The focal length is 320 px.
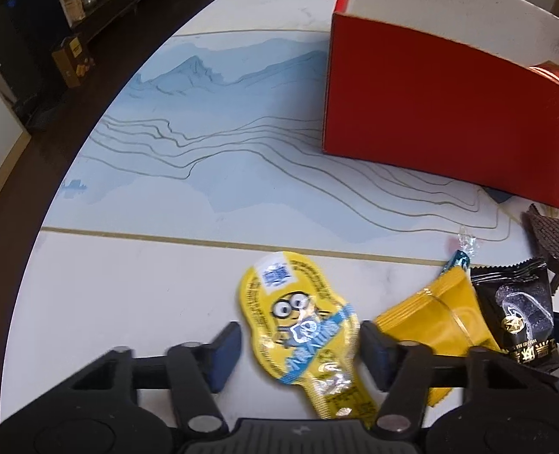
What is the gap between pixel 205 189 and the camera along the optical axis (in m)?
0.21

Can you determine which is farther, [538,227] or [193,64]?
[193,64]

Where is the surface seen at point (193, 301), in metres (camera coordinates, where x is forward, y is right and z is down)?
(0.175, -0.049, 0.041)

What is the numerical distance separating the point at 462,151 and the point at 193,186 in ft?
0.60

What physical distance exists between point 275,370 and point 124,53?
238.7 cm

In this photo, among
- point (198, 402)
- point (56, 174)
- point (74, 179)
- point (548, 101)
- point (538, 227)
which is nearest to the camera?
point (198, 402)

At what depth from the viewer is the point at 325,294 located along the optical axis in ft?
0.52

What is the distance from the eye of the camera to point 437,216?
0.638ft

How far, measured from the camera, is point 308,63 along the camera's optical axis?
0.29 m

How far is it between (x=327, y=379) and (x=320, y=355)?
1.2 centimetres

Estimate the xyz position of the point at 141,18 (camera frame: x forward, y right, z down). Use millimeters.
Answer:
(2205, -1234, -1849)

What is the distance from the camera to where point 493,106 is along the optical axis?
0.14 metres

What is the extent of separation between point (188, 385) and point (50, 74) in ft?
7.49

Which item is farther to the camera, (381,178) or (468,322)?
(381,178)

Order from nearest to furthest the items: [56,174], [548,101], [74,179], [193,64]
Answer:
[548,101]
[74,179]
[193,64]
[56,174]

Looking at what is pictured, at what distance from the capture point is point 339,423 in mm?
57

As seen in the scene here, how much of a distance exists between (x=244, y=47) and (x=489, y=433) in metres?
0.37

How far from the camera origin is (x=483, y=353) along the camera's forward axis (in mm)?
82

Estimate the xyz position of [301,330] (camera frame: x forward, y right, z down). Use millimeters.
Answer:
(149, 10, 50)

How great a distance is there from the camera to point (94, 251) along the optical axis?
0.20m

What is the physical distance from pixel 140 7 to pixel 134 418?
11.392 ft

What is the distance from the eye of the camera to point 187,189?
0.22 metres
